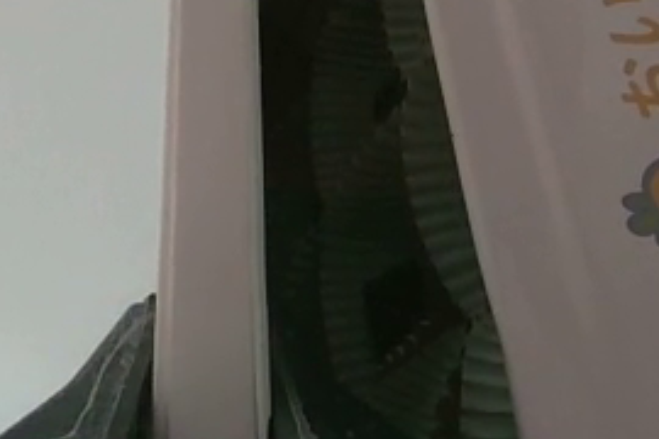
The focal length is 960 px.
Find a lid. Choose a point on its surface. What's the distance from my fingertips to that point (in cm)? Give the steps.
Where the fingertips would meet: pixel (207, 323), depth ≈ 14.9 cm
Lid: pixel (211, 320), depth ≈ 10.8 cm
Forward = object depth - fingertip depth = 10.8 - 14.9 = -4.1 cm
Right of the fingertips ≈ 0.1 cm
Down from the fingertips ≈ -0.6 cm
Straight-line distance = √(forward² + right² + down²) = √((-4.1)² + 0.1² + (-0.6)²) = 4.1 cm
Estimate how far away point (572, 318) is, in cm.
11.5
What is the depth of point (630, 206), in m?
0.13
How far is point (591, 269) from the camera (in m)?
0.12
